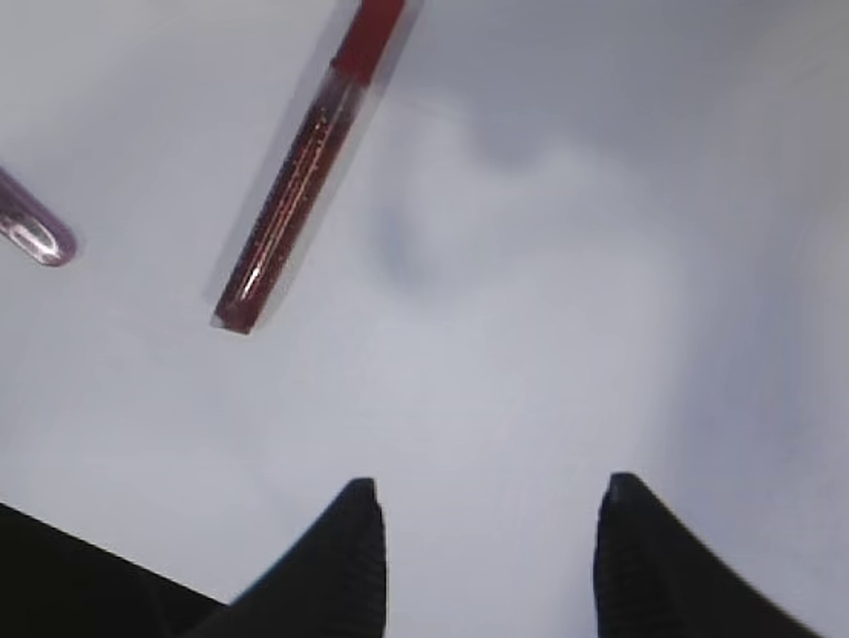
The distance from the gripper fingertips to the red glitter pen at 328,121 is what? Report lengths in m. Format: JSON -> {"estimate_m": 0.166}
